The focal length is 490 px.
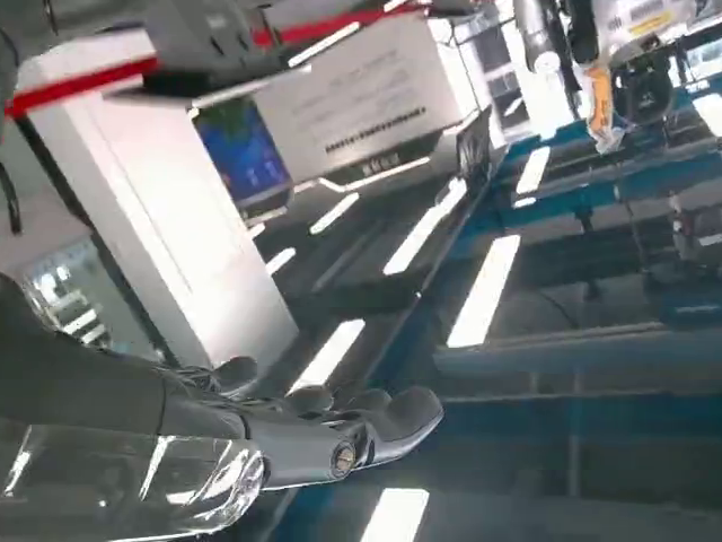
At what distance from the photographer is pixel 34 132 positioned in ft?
9.83

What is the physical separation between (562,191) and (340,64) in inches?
171.14

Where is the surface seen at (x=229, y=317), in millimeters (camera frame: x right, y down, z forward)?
(-1004, 357, 3642)

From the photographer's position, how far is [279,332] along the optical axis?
4.04 meters

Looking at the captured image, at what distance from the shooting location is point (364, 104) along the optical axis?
735.1cm

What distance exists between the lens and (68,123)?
2.89 metres

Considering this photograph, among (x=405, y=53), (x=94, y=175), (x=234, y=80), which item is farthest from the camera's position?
(x=405, y=53)

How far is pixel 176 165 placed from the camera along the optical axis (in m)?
3.53

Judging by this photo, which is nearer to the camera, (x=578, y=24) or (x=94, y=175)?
(x=578, y=24)

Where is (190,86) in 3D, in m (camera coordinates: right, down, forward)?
(-0.421, -0.453, 1.168)

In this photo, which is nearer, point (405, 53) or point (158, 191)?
point (158, 191)

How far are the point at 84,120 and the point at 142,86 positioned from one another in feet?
7.32

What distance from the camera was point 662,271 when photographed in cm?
196.8

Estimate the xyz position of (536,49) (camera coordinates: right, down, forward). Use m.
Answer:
(0.594, -0.757, 1.716)

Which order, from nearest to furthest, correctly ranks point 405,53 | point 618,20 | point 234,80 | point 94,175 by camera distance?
point 234,80
point 618,20
point 94,175
point 405,53

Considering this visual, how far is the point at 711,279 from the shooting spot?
1898 mm

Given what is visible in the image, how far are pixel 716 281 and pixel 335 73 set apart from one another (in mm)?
6353

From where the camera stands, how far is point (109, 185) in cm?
302.2

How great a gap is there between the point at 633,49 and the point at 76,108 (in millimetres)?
2986

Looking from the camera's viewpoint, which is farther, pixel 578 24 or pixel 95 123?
pixel 95 123

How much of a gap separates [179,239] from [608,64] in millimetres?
2780

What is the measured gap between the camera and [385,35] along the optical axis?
687.5cm

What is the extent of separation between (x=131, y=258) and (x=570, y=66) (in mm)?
2811
